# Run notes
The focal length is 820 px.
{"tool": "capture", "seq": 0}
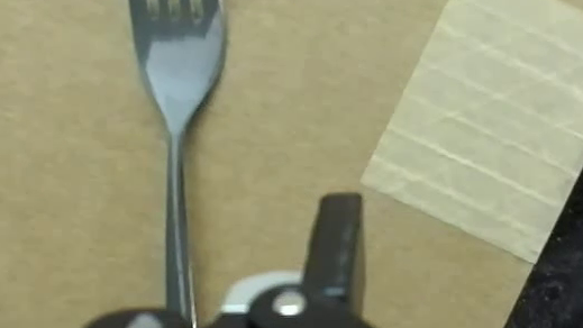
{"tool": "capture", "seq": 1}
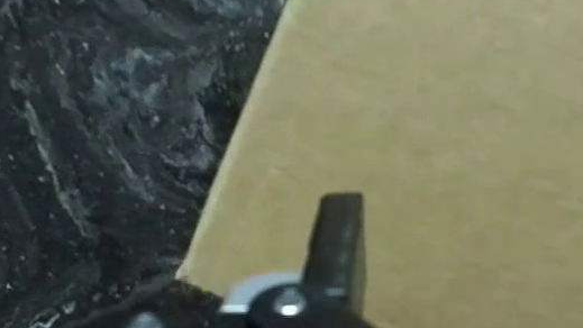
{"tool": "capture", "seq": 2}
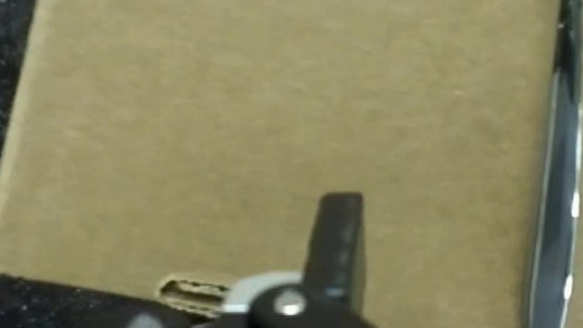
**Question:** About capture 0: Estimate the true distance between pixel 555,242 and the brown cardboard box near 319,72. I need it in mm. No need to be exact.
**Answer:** The distance of pixel 555,242 from the brown cardboard box near 319,72 is about 142 millimeters.

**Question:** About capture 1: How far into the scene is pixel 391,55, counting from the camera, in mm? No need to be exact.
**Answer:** Looking through the camera, pixel 391,55 is about 186 millimeters away.

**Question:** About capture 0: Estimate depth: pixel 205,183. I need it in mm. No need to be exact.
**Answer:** Seen from the camera, pixel 205,183 lies at a depth of 259 millimeters.

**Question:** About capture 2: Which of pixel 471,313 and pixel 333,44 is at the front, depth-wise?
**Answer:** Of the two, pixel 471,313 and pixel 333,44, the one nearest the camera is pixel 333,44.

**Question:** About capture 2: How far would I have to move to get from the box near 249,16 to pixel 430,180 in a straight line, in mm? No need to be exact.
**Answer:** The distance separating the box near 249,16 and pixel 430,180 is roughly 58 millimeters.

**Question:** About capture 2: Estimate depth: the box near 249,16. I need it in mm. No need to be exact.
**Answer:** The distance between the lens and the box near 249,16 is 178 millimeters.

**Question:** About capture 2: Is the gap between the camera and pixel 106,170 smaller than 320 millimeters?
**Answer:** yes

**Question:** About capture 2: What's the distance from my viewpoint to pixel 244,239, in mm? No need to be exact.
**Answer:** In camera coordinates, pixel 244,239 has a depth of 199 millimeters.

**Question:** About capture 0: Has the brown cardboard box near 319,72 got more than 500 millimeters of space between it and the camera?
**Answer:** no

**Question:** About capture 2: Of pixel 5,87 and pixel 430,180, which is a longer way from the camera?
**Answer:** When pixel 5,87 and pixel 430,180 are compared by camera distance, the farther is pixel 5,87.

